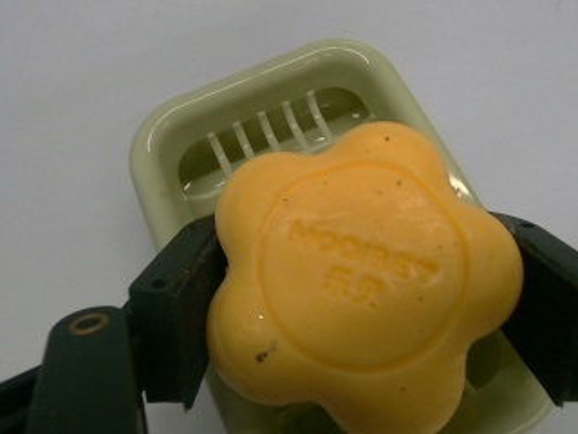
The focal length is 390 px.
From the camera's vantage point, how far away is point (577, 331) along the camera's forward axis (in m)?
0.062

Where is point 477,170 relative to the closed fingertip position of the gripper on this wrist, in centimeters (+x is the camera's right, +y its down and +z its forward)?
(5.3, -2.5, 2.8)

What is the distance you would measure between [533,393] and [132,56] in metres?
0.178

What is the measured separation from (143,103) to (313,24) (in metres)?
0.076

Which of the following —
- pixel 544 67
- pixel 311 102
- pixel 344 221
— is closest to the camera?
pixel 344 221

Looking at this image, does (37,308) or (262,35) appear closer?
(37,308)

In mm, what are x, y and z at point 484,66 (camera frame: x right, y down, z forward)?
(79, -61, 153)

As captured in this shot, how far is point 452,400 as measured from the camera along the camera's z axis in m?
0.061

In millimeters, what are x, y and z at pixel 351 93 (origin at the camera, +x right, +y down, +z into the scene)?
(21, -41, 129)

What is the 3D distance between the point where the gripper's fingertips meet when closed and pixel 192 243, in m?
0.049

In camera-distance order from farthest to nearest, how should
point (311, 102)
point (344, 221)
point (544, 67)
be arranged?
point (544, 67) > point (311, 102) > point (344, 221)

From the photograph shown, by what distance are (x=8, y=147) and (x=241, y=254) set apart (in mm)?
136

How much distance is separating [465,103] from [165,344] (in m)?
0.138

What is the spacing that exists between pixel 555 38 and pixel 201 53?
146 millimetres

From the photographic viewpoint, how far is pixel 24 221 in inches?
5.69

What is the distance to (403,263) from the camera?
2.37 inches

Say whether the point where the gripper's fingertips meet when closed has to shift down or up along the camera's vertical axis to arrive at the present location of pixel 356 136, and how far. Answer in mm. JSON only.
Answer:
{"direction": "up", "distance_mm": 22}

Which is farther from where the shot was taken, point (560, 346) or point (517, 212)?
point (517, 212)

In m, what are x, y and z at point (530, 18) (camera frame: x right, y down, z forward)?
(0.102, -0.084, 0.158)

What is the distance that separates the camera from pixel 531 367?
0.241 ft

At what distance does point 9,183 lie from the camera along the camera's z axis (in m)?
0.149

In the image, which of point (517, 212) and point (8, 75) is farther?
point (8, 75)

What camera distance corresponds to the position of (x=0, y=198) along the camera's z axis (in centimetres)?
14.8

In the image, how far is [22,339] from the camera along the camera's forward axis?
0.133 metres

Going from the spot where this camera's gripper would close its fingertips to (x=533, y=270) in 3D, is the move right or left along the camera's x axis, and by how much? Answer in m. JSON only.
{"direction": "right", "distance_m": 0.030}

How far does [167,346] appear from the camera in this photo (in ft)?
0.217
